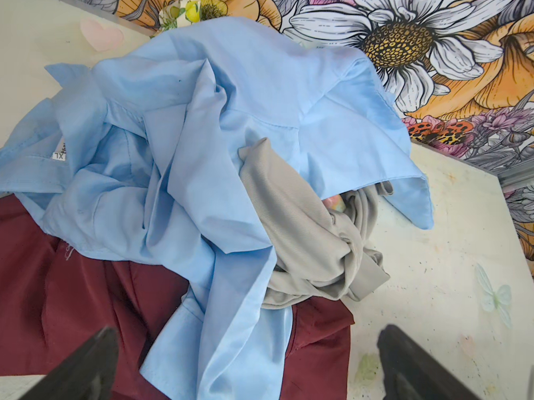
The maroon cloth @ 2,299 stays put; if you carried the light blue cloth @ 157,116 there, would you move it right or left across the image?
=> Left.
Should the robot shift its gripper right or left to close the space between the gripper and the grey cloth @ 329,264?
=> Right.
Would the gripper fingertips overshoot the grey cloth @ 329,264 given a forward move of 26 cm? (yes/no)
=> Yes.
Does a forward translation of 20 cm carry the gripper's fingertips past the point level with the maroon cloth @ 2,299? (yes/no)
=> Yes.
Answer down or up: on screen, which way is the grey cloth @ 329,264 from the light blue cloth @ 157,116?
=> Down.
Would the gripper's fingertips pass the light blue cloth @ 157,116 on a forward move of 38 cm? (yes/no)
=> Yes.
